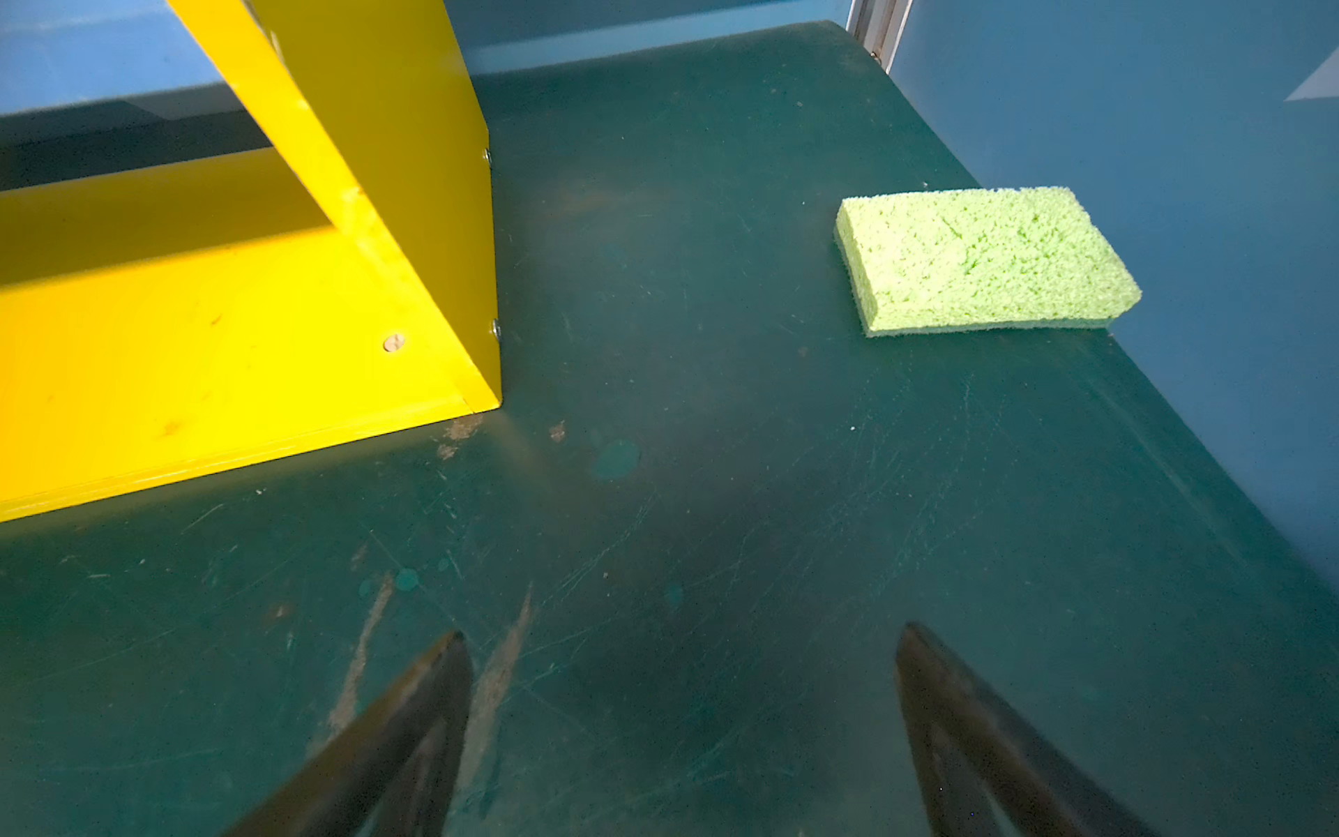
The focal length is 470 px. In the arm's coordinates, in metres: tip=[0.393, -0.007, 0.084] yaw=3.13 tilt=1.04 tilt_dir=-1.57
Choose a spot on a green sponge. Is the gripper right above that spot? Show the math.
Green sponge: at (969, 259)
Spot straight below the gripper: (673, 676)
Error right in the image ≈ 0.141 m
Error up in the image ≈ 0.158 m
Image right, in the arm's axes = (cos(yaw), sin(yaw)) = (cos(3.13), sin(3.13)) = (-1.000, 0.012)
Image up, in the arm's axes = (-sin(yaw), cos(yaw)) = (-0.012, -1.000)
Move = error right × image right + error up × image up = 0.141 × (-1.000, 0.012) + 0.158 × (-0.012, -1.000) = (-0.143, -0.156) m
Target = tip + move = (0.393, -0.007) + (-0.143, -0.156) = (0.250, -0.163) m
Distance to move = √((-0.143)² + (-0.156)²) = 0.212 m
Lined up (within 0.02 m)? 0.212 ≥ 0.02, so no
